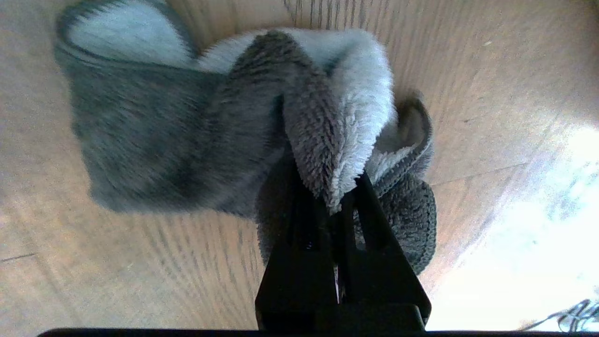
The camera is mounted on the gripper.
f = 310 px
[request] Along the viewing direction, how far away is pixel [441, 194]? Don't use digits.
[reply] Twenty-seven centimetres
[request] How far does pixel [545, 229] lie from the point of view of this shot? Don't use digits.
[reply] Forty-three centimetres
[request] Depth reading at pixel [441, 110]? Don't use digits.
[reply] Twenty-one centimetres
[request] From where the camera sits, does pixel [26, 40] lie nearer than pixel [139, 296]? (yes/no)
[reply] Yes
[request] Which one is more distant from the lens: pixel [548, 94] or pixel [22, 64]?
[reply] Pixel [548, 94]
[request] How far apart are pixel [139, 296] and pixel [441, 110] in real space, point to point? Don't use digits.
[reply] Twenty-four centimetres
